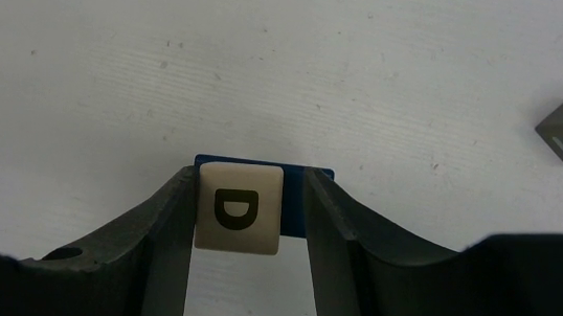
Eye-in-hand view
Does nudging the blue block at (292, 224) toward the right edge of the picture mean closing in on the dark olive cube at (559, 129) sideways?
Yes
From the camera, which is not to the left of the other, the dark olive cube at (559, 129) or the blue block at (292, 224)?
The dark olive cube
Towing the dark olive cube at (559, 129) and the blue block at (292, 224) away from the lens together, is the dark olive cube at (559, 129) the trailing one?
No
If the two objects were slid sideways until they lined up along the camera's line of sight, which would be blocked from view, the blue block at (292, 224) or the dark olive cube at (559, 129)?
The dark olive cube
